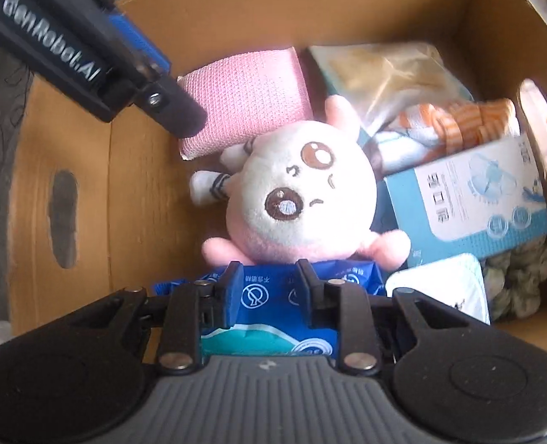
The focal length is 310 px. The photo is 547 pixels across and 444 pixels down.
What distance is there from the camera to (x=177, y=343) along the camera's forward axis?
0.232 ft

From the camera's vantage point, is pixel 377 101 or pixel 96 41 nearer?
pixel 96 41

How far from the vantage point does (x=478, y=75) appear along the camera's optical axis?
217mm

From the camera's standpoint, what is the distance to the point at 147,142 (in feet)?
0.83

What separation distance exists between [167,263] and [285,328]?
0.432 feet

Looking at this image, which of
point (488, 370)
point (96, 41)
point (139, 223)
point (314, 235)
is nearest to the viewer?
point (488, 370)

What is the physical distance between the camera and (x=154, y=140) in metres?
0.25

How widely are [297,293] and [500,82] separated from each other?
23.9 cm

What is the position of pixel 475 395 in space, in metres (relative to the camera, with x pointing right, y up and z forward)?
(0.043, -0.037, 0.048)

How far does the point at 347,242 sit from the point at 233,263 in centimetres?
5.8

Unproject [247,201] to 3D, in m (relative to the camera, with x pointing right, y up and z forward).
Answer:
(-0.013, 0.010, 0.161)

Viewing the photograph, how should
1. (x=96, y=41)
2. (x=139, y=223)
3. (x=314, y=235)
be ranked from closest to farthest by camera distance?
(x=96, y=41) < (x=314, y=235) < (x=139, y=223)

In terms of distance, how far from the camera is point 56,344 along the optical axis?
0.06 m

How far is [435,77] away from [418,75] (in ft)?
0.05

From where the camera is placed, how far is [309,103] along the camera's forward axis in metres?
0.22

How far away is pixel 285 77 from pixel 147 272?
0.19 meters

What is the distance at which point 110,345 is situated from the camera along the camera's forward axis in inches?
2.52

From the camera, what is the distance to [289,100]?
0.21 metres

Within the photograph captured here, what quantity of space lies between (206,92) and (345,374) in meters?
0.22

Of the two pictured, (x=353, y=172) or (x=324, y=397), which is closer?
(x=324, y=397)

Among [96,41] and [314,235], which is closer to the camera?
[96,41]

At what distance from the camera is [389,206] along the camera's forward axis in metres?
0.18

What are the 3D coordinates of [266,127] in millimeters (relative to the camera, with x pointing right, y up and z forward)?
(-5, 66, 213)
